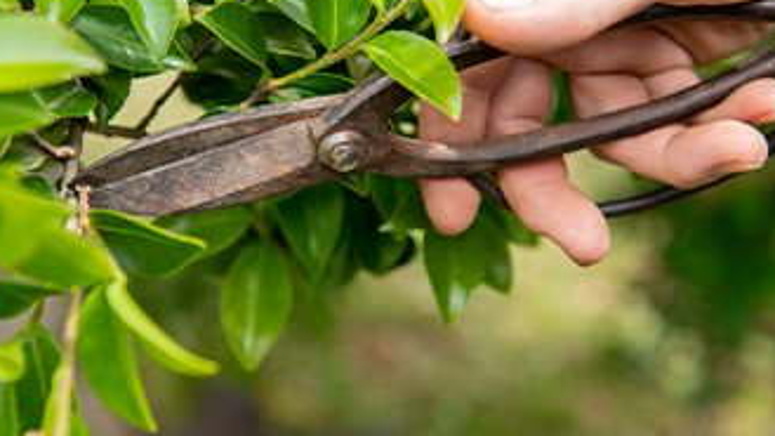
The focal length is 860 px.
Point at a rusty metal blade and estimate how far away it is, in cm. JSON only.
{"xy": [220, 175], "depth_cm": 21.1}
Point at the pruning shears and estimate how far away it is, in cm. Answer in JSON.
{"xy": [373, 102], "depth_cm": 20.9}
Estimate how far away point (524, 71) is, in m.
0.264
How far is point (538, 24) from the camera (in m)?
0.194
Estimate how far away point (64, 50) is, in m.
0.139
